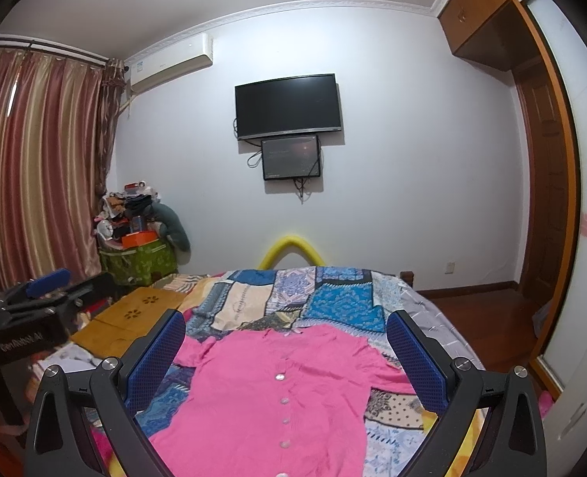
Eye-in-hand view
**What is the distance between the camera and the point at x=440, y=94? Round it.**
133 cm.

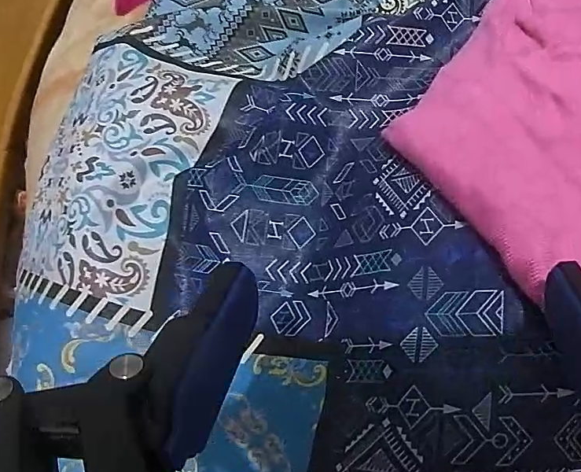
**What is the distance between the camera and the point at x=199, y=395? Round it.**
9 cm.

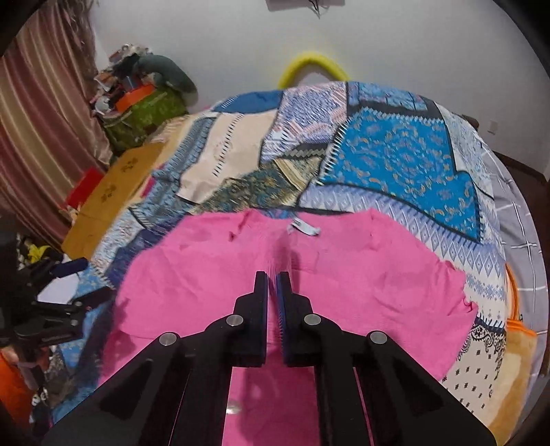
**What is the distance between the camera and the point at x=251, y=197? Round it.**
31 cm.

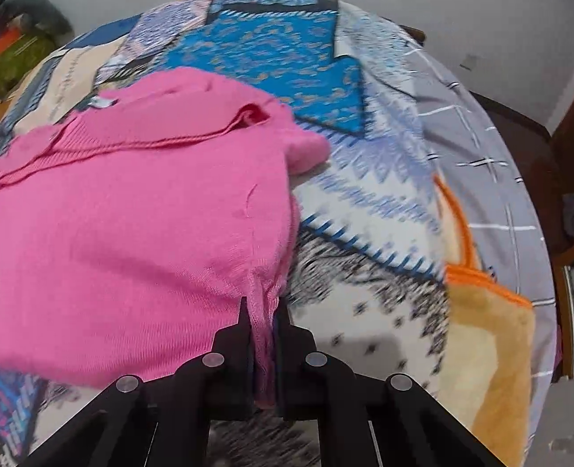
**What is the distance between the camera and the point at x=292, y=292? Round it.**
14 cm.

